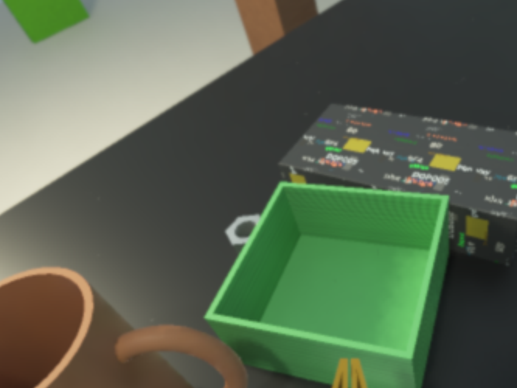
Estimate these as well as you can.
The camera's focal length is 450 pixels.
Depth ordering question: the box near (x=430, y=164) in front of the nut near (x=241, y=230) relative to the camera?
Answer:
Yes.
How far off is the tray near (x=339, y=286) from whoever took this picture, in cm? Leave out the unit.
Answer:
27.2
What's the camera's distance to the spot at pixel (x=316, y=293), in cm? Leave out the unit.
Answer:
27.4
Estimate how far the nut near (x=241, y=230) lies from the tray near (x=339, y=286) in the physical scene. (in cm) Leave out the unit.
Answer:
8.9
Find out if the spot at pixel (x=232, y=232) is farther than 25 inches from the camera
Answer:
No.
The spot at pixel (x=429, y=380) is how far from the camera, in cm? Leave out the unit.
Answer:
21.3
